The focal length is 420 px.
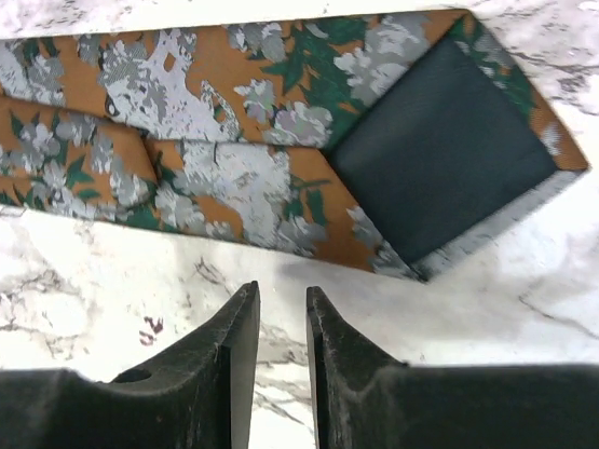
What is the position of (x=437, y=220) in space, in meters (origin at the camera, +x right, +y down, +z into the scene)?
(0.044, -0.001, 0.135)

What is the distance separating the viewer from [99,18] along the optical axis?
14.7cm

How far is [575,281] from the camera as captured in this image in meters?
0.130

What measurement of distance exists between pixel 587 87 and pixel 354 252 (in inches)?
3.19

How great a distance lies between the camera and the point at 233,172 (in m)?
0.149

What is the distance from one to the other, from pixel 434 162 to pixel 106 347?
0.598 feet

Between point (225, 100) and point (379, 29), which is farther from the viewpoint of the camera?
point (225, 100)

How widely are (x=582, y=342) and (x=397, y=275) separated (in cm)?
6.3

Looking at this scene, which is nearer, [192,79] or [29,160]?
[192,79]

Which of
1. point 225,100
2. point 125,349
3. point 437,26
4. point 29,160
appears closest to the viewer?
point 437,26

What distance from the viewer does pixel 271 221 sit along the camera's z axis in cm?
15.3

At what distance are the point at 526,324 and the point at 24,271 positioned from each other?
227mm

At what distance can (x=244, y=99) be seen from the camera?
13.8cm

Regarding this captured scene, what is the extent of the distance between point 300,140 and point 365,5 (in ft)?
0.140

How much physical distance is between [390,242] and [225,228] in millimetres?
61

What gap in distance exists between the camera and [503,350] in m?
0.146

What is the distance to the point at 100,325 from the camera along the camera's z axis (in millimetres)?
207

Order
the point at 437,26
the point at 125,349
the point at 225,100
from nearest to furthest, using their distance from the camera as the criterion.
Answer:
the point at 437,26
the point at 225,100
the point at 125,349

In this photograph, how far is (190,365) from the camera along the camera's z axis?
0.265ft

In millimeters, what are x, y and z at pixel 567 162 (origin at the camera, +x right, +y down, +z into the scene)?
(75, -17, 119)

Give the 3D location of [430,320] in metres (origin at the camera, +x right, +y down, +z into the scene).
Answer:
(0.047, 0.034, 0.150)

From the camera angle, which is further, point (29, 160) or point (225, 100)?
point (29, 160)

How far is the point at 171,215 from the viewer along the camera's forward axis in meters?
0.164
